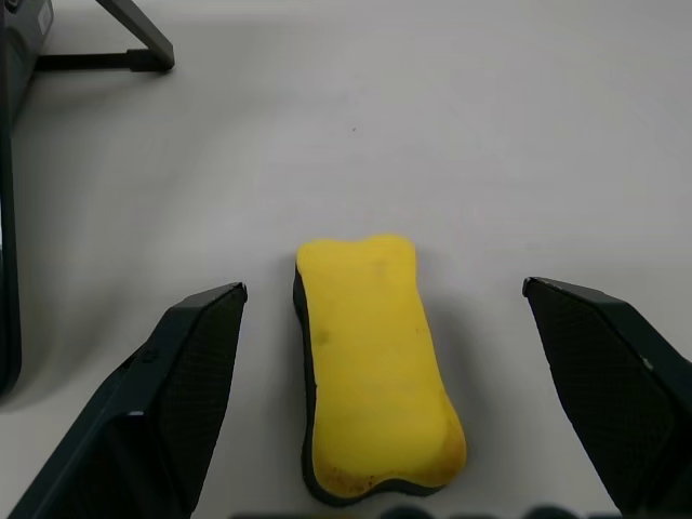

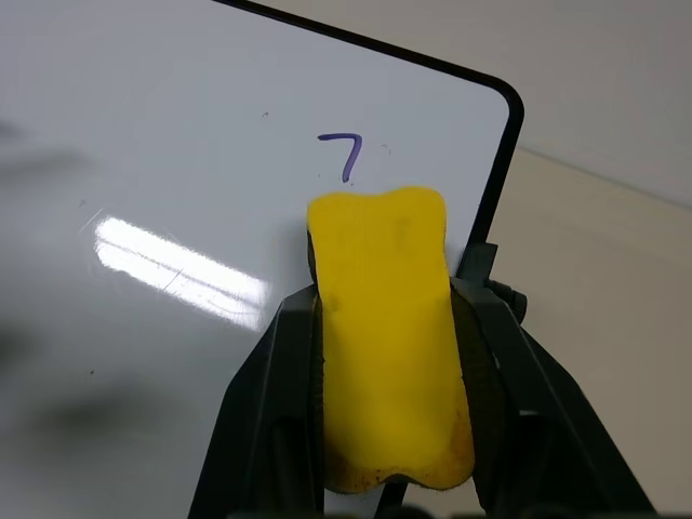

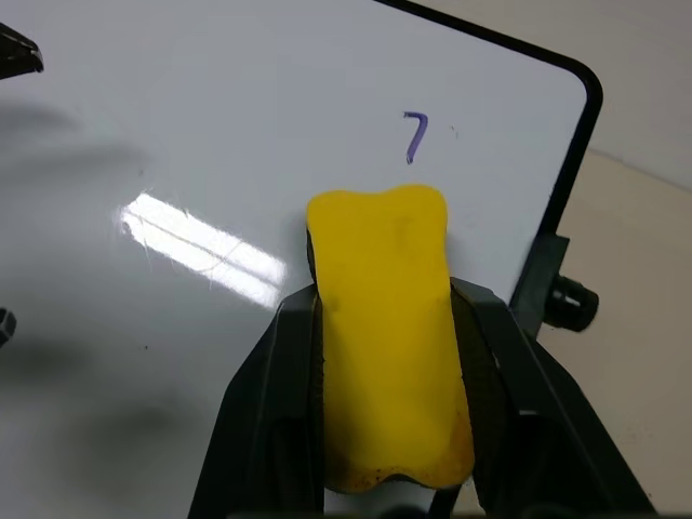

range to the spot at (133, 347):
10.6 centimetres.
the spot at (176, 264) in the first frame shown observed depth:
14.1 centimetres.
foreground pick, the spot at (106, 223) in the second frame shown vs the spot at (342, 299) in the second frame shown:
The spot at (342, 299) in the second frame shown.
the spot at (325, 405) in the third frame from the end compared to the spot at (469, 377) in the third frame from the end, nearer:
The spot at (325, 405) in the third frame from the end.
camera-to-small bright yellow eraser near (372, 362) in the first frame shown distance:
10.6 centimetres.
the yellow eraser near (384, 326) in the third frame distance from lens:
9.3 centimetres.
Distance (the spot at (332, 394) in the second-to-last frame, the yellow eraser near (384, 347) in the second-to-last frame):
1.4 centimetres.
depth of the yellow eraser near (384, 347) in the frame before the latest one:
9.0 centimetres.
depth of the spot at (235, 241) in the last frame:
11.8 centimetres.
